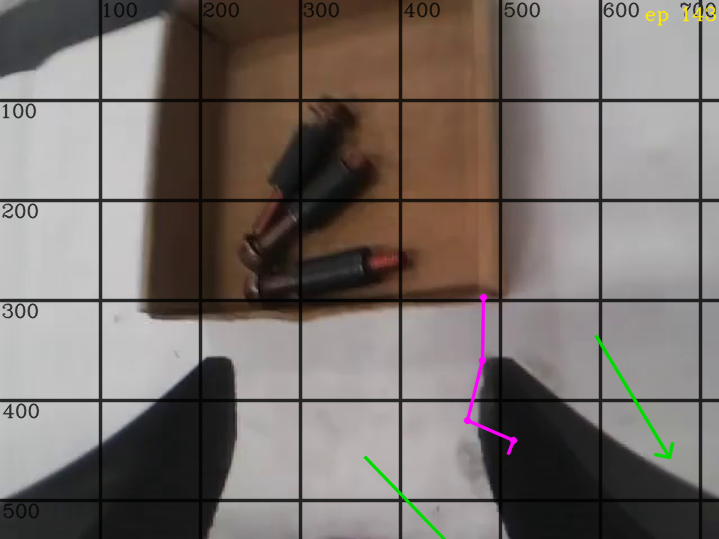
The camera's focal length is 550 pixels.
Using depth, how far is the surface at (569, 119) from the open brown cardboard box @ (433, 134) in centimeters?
~6 cm
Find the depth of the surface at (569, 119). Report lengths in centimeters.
~23 cm
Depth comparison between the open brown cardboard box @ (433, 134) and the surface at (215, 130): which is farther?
The surface at (215, 130)
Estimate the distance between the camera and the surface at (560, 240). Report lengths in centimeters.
~22 cm
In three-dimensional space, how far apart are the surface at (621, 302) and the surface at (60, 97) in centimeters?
~35 cm
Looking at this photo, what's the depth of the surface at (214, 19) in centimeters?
~28 cm
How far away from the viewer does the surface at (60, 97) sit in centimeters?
~36 cm
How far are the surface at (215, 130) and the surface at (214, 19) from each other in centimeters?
~5 cm
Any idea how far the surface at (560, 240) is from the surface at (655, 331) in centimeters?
~5 cm
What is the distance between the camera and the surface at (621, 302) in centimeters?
~21 cm
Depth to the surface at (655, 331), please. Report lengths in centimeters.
~20 cm
